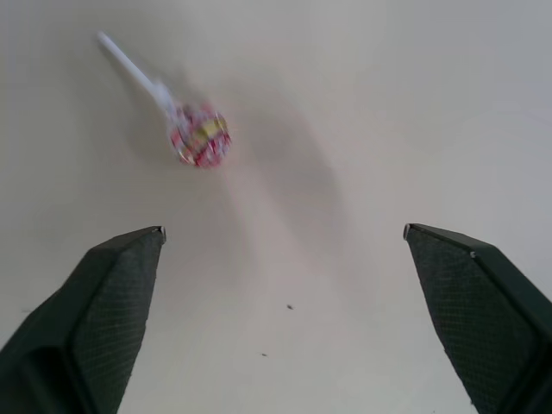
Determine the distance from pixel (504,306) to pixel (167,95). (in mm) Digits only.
130
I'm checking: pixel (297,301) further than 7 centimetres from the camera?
yes
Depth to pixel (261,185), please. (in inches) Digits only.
5.6
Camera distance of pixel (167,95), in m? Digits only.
0.137
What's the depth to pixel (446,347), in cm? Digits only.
8.0
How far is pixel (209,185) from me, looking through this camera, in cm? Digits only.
13.9
